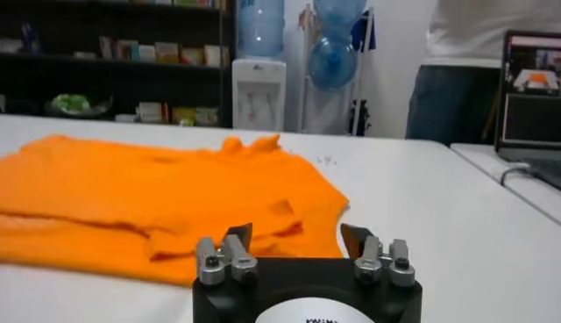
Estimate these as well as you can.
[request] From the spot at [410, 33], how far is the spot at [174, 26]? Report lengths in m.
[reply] About 1.50 metres
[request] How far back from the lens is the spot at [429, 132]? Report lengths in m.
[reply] About 0.90 metres
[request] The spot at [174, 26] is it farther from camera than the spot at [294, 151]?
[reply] Yep
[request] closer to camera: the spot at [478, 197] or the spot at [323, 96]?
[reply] The spot at [478, 197]
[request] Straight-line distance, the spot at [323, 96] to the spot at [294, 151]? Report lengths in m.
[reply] About 1.49 metres
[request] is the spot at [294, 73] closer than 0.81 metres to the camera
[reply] Nope
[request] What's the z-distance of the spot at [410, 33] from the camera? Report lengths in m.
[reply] About 1.80 metres
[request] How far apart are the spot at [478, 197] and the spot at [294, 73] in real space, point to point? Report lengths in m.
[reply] About 1.64 metres
